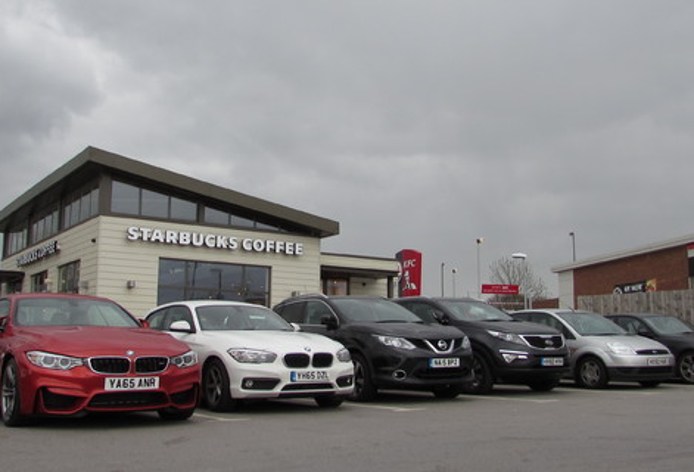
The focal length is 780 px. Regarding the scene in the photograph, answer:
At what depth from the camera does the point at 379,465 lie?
602 cm

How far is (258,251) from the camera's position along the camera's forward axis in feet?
89.6

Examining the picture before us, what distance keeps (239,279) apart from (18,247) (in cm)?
1437

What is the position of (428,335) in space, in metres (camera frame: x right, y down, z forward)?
(1.13, 1.39, 10.92)

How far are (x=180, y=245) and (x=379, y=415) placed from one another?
17.3m

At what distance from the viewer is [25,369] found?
754cm

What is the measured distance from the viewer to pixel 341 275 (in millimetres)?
32421

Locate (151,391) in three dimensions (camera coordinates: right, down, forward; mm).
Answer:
(-2006, 1591, 7861)

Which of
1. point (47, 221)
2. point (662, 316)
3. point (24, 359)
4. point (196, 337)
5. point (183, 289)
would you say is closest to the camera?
point (24, 359)

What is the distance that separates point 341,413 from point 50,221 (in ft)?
78.5

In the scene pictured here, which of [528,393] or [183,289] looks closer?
[528,393]

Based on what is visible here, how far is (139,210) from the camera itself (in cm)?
2519

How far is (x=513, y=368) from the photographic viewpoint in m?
12.3

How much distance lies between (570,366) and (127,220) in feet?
50.5

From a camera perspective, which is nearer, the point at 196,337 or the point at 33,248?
the point at 196,337

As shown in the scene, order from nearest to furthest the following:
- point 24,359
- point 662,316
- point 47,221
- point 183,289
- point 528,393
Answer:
point 24,359, point 528,393, point 662,316, point 183,289, point 47,221

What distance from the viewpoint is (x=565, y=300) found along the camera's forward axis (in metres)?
49.3

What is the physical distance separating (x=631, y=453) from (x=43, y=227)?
1136 inches

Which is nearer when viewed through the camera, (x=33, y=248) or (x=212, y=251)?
(x=212, y=251)

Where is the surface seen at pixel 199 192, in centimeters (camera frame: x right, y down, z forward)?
(-494, -145, 2581)

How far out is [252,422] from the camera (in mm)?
8652

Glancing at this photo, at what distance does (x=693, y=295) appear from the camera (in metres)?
21.0

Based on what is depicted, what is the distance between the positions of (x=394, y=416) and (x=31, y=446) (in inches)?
164
